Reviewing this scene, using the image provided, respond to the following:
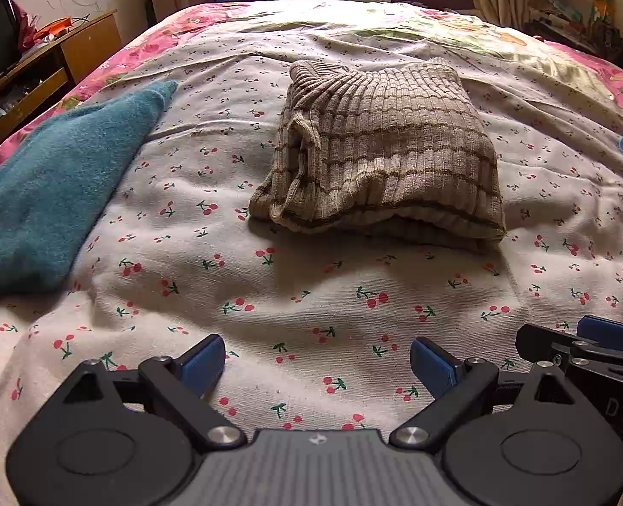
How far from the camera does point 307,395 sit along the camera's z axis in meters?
0.153

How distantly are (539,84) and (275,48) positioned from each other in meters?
0.484

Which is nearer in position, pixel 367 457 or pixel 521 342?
pixel 367 457

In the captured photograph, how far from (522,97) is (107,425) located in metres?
0.562

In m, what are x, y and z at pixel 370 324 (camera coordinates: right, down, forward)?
(0.033, 0.040, 0.175)

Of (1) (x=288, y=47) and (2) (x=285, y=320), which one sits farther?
(1) (x=288, y=47)

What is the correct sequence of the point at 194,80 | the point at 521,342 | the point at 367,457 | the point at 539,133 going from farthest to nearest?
the point at 194,80 > the point at 539,133 > the point at 521,342 > the point at 367,457

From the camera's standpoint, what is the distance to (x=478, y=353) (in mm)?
157

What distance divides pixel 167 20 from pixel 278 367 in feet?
4.182

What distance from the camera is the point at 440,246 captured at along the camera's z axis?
214 mm

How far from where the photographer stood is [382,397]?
15.4cm

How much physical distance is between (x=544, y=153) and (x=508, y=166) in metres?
0.082

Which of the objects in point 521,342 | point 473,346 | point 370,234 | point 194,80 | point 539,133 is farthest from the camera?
point 194,80

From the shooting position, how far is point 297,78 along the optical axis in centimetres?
26.7

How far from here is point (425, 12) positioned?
762 millimetres

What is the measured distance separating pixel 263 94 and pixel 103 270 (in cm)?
27.0

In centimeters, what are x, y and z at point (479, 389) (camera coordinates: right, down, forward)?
(4.3, 3.4, 6.8)

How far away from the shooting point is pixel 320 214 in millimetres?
208

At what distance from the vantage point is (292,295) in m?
0.195

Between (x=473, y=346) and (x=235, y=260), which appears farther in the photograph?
(x=235, y=260)

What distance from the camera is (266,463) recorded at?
51 millimetres

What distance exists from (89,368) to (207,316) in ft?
0.358

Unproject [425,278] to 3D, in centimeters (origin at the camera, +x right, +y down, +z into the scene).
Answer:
(7.1, 1.5, 19.1)
